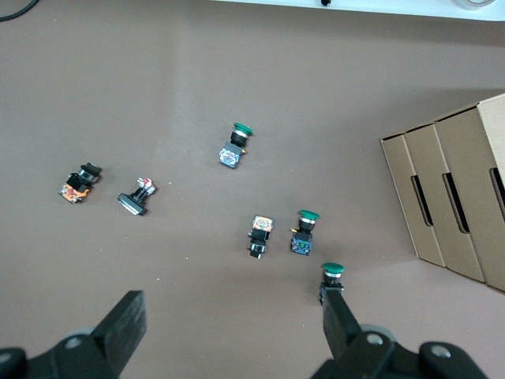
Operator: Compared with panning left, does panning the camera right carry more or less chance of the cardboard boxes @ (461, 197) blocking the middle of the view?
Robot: more
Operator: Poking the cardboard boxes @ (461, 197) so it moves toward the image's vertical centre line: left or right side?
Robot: right
